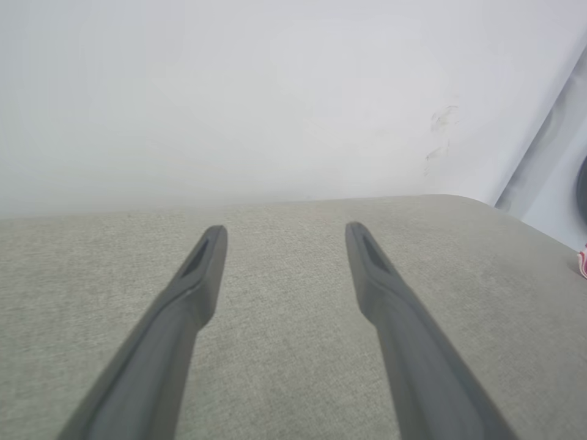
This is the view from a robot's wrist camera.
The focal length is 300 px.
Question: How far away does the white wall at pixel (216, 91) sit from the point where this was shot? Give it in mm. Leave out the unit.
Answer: 445

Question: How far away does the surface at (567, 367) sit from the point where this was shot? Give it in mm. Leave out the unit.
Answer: 222

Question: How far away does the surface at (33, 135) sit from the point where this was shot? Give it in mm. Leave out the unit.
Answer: 374

